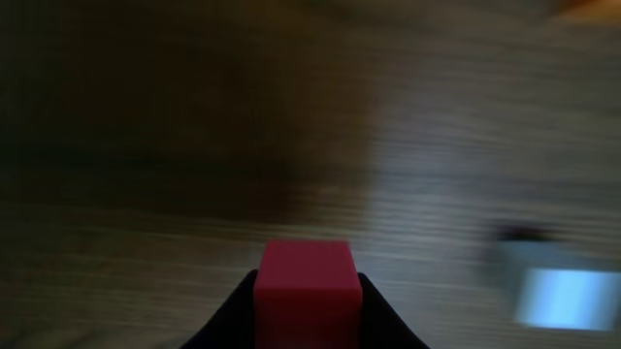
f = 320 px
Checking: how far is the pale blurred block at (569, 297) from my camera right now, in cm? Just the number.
12.3
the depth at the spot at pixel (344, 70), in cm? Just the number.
13.0
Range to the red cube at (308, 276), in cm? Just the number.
8.3
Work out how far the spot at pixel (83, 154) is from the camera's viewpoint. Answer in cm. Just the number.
13.7
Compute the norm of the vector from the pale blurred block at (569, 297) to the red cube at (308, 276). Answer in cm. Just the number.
11.3
